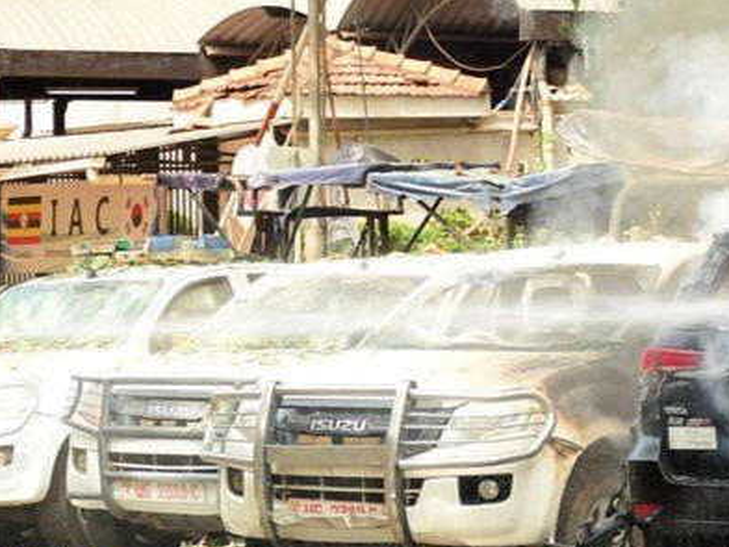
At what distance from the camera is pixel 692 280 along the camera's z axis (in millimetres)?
11553

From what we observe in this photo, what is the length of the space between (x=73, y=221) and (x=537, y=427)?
677 inches

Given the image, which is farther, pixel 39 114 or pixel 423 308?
pixel 39 114

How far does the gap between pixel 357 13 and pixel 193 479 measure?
13152 mm

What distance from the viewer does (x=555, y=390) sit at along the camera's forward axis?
12.4 m

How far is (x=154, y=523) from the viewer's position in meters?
14.5

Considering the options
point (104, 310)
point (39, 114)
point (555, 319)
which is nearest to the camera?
point (555, 319)

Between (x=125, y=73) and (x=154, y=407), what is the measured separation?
15321 millimetres

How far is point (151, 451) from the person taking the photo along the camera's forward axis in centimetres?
1453

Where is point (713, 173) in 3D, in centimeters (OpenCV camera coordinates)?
(201, -58, 1561)

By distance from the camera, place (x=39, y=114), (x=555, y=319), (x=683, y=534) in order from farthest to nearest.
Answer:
(x=39, y=114), (x=555, y=319), (x=683, y=534)

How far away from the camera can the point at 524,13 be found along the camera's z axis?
2403 cm

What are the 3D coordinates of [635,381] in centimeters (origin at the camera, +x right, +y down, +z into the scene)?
(128, 51, 1272)

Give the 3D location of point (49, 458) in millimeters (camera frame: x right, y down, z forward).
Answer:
(-1868, 1099, 15932)

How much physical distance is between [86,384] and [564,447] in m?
4.05

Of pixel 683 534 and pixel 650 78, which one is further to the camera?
pixel 650 78

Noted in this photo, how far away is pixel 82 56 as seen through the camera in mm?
29522

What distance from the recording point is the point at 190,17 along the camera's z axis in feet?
102

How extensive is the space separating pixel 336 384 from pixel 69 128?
66.9 ft

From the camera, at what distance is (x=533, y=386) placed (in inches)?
489

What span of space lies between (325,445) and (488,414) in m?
0.85

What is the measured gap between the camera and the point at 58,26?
2963cm

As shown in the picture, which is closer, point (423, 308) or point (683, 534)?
point (683, 534)
